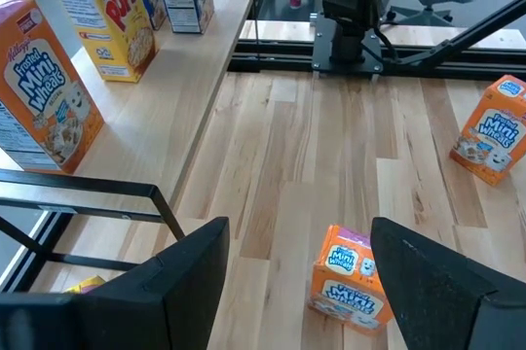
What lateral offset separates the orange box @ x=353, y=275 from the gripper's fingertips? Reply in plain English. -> I'd say 4.8 centimetres to the right.
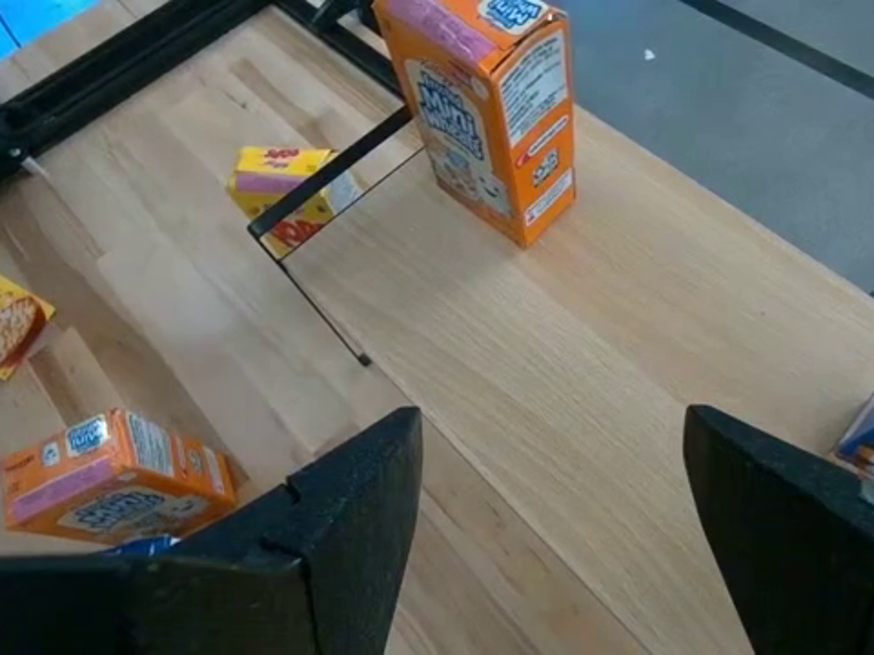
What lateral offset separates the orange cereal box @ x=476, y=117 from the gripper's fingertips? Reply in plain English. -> I'd say 2.3 centimetres to the left.
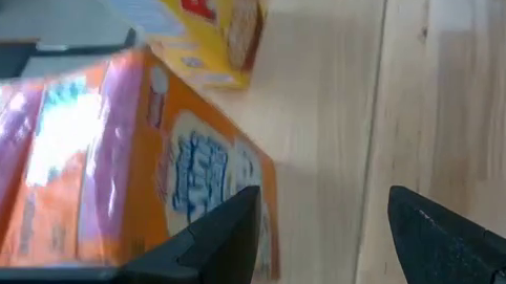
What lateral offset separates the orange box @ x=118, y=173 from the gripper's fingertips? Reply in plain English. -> I'd say 6.2 centimetres to the left.
